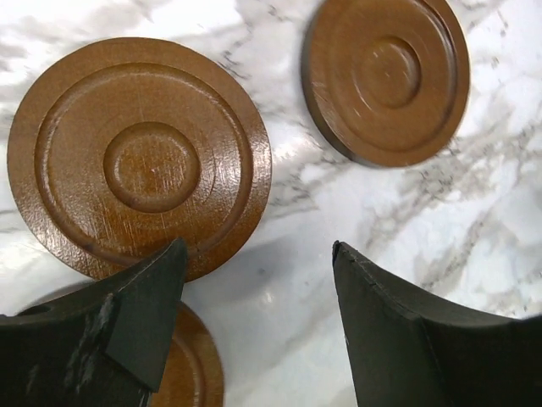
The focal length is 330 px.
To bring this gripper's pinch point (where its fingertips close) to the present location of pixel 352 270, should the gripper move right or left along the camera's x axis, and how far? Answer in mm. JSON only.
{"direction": "right", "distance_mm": 34}

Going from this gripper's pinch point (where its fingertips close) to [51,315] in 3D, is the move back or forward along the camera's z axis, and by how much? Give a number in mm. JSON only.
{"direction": "back", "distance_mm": 80}

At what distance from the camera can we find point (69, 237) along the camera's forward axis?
0.456ft

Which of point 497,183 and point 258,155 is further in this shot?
point 497,183

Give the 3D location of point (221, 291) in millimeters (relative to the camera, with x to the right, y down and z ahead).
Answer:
(-27, 43, 170)

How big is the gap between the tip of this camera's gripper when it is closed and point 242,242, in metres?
0.016

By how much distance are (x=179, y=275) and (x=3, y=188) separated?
0.082m

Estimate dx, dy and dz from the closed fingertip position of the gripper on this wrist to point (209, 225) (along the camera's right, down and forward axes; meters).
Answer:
(-0.024, -0.010, 0.008)

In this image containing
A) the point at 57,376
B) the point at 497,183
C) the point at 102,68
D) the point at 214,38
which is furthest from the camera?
the point at 497,183

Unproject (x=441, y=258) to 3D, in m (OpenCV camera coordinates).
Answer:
(0.111, 0.033, 0.218)

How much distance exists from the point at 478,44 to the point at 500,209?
113 mm

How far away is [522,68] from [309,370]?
0.822ft

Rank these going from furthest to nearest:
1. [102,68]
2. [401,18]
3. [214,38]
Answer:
[401,18]
[214,38]
[102,68]

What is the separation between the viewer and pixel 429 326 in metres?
0.060

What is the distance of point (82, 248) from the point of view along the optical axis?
140 mm

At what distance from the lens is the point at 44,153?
13.4 centimetres

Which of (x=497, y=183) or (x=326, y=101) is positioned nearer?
(x=326, y=101)

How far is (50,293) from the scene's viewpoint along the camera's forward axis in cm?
14.5

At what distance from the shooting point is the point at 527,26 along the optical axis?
0.758 feet

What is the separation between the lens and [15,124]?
0.428ft

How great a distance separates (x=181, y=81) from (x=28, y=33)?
2.52 inches

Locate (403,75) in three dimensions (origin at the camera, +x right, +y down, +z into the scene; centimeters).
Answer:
(7.6, -7.7, 19.2)

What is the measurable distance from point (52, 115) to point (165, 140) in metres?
0.045

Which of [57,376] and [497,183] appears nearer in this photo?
[57,376]

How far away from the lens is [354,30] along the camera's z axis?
0.582ft

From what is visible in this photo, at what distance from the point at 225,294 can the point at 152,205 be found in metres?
0.059

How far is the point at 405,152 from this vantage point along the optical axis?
7.47 inches
